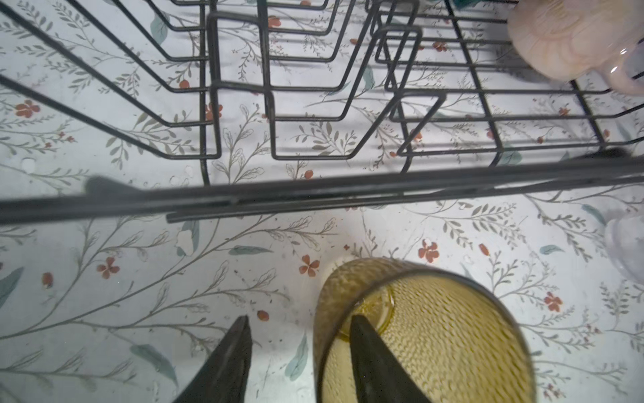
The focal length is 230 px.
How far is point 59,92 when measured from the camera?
6.40 inches

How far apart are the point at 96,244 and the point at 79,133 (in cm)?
7.6

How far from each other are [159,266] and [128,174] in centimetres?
6.3

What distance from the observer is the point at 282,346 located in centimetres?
13.6

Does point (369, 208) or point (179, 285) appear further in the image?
point (369, 208)

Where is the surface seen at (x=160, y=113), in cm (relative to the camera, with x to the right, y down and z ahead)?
(-10.8, -5.9, 16.6)

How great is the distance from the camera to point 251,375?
13.1 cm

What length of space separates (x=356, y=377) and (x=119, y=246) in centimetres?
15.1

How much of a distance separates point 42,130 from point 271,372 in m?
0.21

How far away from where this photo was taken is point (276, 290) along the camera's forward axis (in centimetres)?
14.4

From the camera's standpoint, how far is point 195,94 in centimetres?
17.3

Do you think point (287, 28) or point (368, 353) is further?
point (287, 28)

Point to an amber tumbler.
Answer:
(417, 331)

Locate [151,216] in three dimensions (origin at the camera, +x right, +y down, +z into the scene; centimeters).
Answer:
(-10.1, 1.1, 14.7)

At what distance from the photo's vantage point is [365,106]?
188 millimetres

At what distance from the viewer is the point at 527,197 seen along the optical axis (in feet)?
0.60

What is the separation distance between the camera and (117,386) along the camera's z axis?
12.2 centimetres
